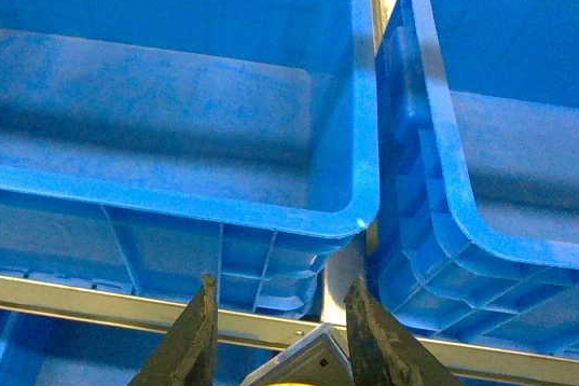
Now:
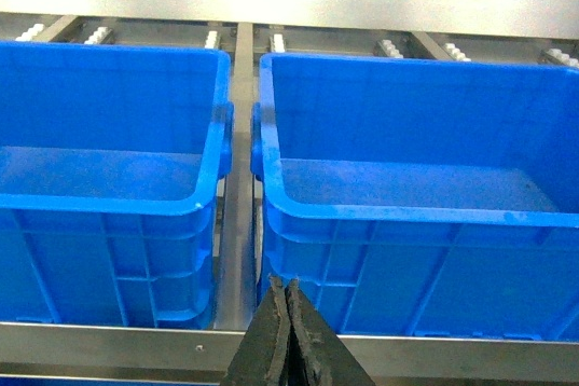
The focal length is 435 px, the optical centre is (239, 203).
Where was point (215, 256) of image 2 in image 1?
hidden
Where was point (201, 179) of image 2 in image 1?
[360, 176]
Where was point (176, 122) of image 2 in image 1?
[269, 25]
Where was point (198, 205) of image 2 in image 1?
[361, 223]
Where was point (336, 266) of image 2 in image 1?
[505, 295]
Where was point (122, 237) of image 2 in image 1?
[243, 241]
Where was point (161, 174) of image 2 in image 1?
[244, 91]
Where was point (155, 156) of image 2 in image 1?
[237, 66]
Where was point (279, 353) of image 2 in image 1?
on the gripper
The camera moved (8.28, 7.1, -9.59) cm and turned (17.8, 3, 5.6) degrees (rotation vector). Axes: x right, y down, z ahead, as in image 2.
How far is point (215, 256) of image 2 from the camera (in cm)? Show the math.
Match in image 1: hidden, so can't triangulate
Depth ~ 46.7 cm
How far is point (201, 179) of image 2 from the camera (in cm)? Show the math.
Match in image 1: (360, 176)
Lens distortion: small
With the camera's turn undone = (360, 176) rotated by (-17.8, -3, -5.6) degrees = (342, 302)
Shift in x = 342 - 201 = 141 px
Pixels from centre = 342 - 239 = 103 px
Depth = (focal length * move right - pixels from centre * move ahead) / shift = (435 * 8.28 - 103 * (-9.59)) / 141 = (3601.8 - (-987.77)) / 141 = 4589.57 / 141 = 32.6 cm
